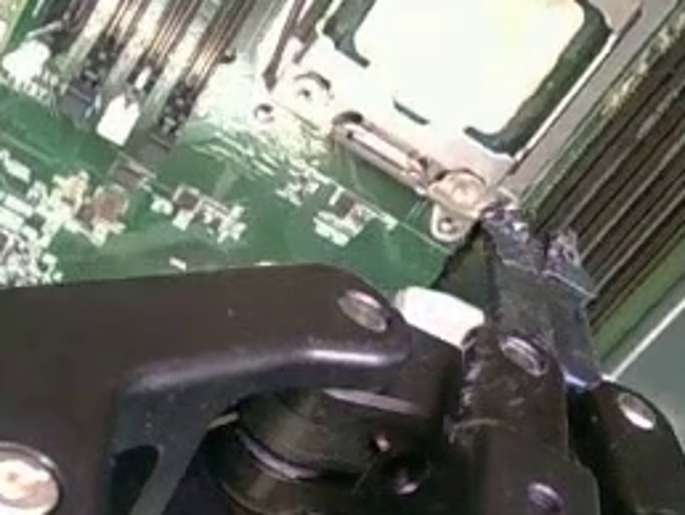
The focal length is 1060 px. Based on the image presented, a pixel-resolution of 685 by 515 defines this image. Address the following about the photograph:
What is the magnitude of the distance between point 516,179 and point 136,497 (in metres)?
0.192

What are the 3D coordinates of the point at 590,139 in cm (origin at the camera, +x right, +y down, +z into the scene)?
(6.3, -3.0, 26.7)

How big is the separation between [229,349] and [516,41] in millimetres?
170

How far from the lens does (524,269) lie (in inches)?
5.87

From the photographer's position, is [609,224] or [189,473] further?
[609,224]

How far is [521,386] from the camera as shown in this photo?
0.115 meters

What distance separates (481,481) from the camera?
89mm

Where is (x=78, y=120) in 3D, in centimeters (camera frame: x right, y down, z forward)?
(-6.5, -3.4, 27.2)

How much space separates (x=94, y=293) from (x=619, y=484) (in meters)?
0.056

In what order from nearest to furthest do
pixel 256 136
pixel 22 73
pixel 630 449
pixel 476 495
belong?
pixel 476 495, pixel 630 449, pixel 22 73, pixel 256 136

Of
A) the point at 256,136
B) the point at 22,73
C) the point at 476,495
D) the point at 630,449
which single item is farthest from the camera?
the point at 256,136

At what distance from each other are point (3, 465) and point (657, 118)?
22.2 centimetres

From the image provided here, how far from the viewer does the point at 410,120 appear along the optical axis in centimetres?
26.0

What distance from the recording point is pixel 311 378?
103 millimetres

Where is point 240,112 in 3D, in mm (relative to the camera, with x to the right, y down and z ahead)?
(-25, -36, 269)

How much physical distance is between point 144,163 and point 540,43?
0.104 m

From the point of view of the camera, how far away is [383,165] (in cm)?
26.8

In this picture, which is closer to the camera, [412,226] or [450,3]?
[450,3]

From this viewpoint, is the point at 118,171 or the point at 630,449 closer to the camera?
the point at 630,449

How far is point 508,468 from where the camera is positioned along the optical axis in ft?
0.304

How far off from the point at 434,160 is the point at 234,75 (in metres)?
0.053

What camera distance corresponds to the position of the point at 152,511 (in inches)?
3.81

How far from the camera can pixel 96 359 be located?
8.7 cm
